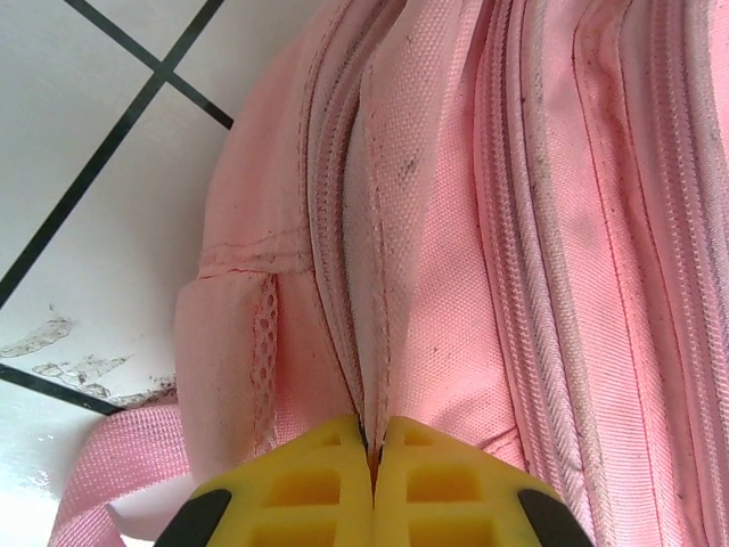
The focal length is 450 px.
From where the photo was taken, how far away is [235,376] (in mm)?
104

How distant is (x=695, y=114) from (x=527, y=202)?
42 millimetres

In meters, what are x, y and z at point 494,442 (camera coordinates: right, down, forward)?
(0.032, 0.040, 0.108)

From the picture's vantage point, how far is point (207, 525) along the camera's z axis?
0.185 feet

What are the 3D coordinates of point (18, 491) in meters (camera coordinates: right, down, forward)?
(-0.100, 0.062, 0.130)

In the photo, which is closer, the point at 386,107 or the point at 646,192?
the point at 386,107

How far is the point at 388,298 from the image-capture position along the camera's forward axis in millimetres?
80

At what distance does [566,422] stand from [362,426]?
51 millimetres

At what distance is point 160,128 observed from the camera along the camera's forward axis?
14.1 centimetres

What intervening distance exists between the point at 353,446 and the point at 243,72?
0.13 m

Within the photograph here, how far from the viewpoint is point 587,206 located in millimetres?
107

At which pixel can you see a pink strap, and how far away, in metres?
[108, 467], 0.136 metres

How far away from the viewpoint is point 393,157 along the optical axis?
7.9 centimetres

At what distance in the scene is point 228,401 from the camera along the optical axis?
0.343ft

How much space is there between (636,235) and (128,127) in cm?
14.6

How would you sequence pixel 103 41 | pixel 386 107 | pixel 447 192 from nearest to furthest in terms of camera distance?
1. pixel 386 107
2. pixel 447 192
3. pixel 103 41

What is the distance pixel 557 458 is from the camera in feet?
0.34

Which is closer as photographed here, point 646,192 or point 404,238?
point 404,238
